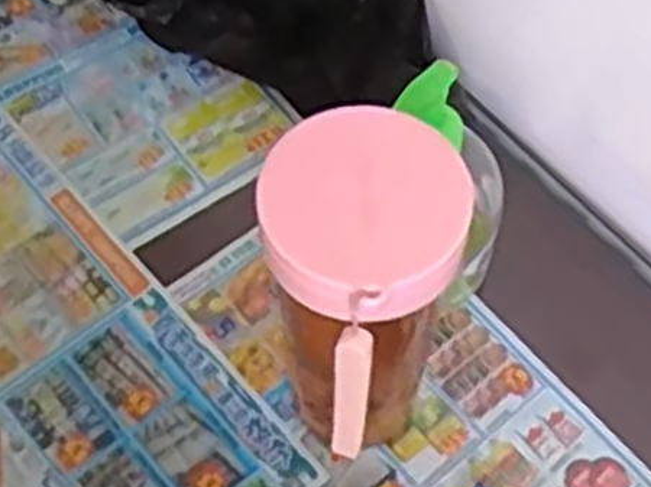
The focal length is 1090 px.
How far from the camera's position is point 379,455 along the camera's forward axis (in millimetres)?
574

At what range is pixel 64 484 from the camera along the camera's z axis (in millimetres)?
571

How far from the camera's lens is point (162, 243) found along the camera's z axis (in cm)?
64.1

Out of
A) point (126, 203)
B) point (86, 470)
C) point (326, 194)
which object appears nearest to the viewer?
point (326, 194)

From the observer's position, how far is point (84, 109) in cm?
69.8

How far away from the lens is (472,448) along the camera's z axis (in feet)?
1.90

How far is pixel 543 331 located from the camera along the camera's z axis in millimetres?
616

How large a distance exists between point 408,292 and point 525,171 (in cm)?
29.9

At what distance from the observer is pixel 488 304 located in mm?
624

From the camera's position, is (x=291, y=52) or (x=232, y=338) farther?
(x=291, y=52)

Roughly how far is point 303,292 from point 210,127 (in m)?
0.30

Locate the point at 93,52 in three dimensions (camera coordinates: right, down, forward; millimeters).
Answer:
(-154, -127, 728)

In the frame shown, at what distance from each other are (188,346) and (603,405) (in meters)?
0.23

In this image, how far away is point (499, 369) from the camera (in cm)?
60.2

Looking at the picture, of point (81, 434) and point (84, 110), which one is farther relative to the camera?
point (84, 110)

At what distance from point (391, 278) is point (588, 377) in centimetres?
24.8

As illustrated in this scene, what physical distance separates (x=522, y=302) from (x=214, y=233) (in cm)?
18.2

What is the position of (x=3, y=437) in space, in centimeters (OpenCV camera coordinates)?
(-16.6, 9.9, 58.5)

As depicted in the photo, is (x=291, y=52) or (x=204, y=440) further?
(x=291, y=52)

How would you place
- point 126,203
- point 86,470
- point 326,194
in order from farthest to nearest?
point 126,203
point 86,470
point 326,194

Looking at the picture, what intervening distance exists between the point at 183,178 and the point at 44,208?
8.3 cm

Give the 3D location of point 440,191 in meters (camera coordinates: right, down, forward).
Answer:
(0.044, -0.020, 0.416)

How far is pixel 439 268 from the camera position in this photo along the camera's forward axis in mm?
411
